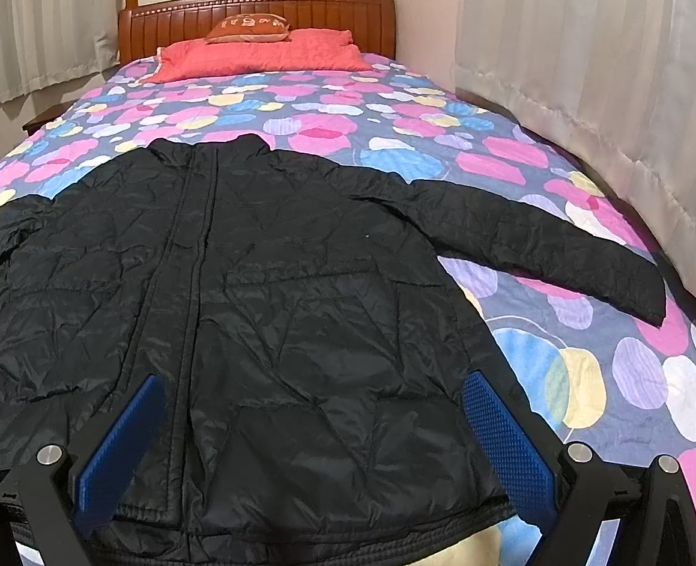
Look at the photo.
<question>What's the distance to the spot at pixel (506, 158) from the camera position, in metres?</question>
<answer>0.663 m, roughly.</answer>
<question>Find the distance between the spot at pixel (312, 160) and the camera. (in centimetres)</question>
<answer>Its depth is about 52.7 cm.</answer>
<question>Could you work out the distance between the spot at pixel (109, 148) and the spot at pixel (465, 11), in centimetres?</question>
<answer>About 104.0 cm.</answer>
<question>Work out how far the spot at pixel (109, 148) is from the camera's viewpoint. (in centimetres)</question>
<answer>Roughly 63.0 cm from the viewpoint.</answer>
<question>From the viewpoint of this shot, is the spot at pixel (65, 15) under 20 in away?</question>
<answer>No</answer>
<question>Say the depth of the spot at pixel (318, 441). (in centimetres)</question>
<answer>Around 21.4 cm.</answer>
